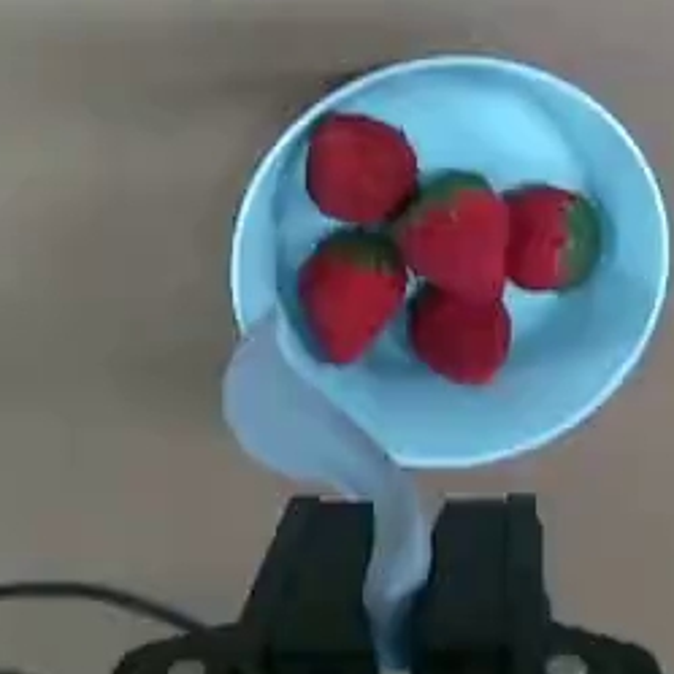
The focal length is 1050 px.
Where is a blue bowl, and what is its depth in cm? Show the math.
Location: (510, 123)
Opposite edges: (302, 116), (618, 383)
Apparent size = sqrt((618 - 302)**2 + (383 - 116)**2) = 414 px
Real size ~ 11.7 cm
Distance = focal length * real size / apparent size = 1050 * 11.7 / 414 = 29.7 cm
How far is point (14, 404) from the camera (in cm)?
32.4
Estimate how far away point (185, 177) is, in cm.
31.1
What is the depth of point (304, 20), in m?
0.302
